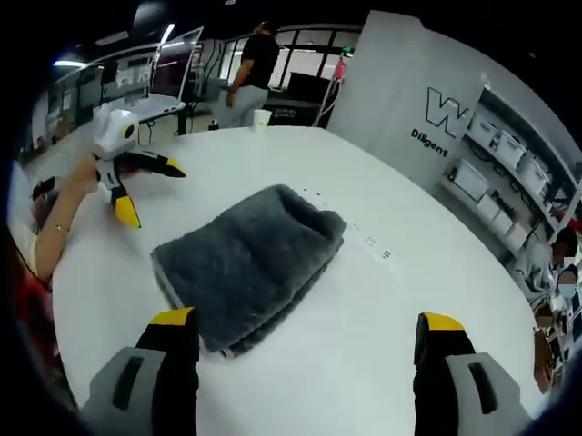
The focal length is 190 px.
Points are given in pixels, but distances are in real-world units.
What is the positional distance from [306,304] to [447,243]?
497mm

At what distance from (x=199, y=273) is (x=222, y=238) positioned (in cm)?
5.8

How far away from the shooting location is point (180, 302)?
15.3 cm

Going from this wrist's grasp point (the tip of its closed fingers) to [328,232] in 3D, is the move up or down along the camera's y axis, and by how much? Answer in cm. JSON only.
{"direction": "up", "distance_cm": 4.8}

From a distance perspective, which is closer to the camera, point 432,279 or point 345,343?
point 345,343

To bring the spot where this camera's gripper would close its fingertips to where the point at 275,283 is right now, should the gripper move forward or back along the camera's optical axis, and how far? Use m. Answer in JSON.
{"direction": "forward", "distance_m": 0.083}

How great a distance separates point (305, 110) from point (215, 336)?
104.74 inches

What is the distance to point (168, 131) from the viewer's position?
217.7cm

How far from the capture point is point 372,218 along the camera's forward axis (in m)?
0.433

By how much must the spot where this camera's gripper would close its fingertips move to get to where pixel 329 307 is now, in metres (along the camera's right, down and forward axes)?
(0.027, 0.053, 0.115)

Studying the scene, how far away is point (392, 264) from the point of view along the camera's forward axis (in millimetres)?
336

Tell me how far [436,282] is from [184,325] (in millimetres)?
438

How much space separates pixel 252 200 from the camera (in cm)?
27.4

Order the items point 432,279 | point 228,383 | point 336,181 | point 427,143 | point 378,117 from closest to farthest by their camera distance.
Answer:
point 228,383
point 432,279
point 336,181
point 427,143
point 378,117

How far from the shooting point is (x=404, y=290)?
29.5 centimetres

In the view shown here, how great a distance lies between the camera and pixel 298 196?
0.258m

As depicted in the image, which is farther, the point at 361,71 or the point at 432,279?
the point at 361,71

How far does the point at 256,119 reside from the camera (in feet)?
2.125

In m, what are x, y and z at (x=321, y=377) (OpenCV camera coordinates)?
(0.023, 0.170, 0.169)

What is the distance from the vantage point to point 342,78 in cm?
197.8

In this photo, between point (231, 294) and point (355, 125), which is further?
point (355, 125)

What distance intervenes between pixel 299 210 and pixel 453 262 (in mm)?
463

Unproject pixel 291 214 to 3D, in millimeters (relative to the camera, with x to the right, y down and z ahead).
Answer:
(-13, -16, 251)

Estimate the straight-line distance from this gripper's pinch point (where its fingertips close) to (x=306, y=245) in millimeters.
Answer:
98

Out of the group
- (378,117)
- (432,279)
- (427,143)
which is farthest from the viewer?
(378,117)

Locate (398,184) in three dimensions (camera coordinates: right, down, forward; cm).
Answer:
(38.2, -16.5, 67.9)

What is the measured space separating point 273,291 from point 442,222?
65.0cm
